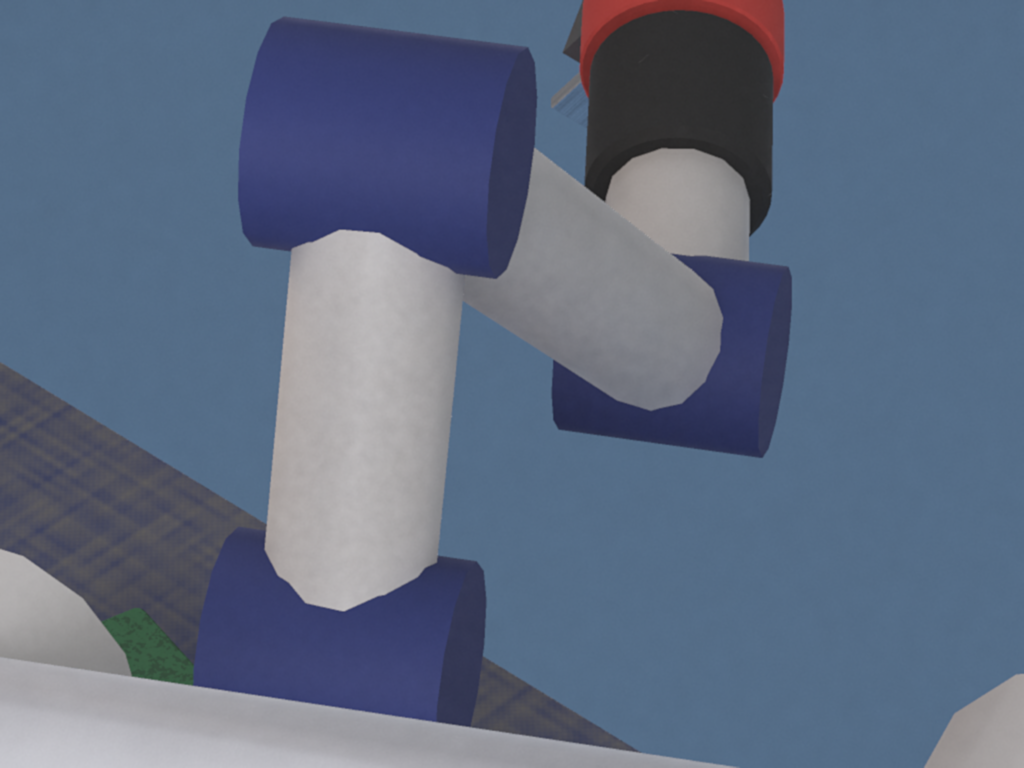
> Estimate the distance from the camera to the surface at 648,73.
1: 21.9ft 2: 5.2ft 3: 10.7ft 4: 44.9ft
2
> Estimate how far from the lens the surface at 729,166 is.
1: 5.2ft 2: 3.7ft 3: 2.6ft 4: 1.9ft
1
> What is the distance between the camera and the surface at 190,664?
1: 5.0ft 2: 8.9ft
1
